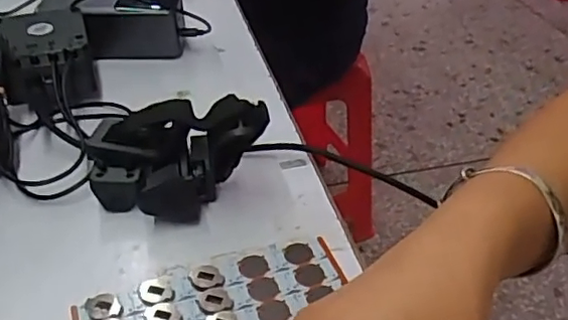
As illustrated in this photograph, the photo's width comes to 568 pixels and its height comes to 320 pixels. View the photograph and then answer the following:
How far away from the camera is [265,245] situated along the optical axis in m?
0.39

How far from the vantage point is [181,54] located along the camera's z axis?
570 mm

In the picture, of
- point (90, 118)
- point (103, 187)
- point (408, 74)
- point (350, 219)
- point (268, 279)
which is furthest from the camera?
point (408, 74)

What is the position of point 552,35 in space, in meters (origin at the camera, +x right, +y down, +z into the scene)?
(0.970, -0.450, 2.146)

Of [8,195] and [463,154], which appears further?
[463,154]

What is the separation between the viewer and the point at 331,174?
1.58 m

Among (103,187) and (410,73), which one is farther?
(410,73)

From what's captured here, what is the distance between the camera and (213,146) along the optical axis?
37.8 cm

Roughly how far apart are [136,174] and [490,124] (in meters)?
1.53

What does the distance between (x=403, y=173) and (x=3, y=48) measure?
1246 mm

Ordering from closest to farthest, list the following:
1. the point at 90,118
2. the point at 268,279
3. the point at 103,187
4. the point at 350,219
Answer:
the point at 268,279, the point at 103,187, the point at 90,118, the point at 350,219

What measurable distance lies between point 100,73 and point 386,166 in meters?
1.12

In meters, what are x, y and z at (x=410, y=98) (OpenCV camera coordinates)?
(0.388, -0.190, 1.821)

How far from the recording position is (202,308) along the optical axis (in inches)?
13.36

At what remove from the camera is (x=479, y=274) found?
0.842 ft

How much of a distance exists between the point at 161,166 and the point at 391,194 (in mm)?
1165

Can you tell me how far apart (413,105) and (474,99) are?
21.0 centimetres

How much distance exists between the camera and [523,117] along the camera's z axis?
1803 mm

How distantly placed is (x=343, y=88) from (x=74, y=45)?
730mm

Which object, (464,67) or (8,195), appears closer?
(8,195)

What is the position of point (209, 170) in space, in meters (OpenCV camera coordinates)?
(-0.049, 0.007, 0.394)

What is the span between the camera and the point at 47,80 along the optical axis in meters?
0.48

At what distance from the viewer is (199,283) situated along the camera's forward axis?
0.35 meters
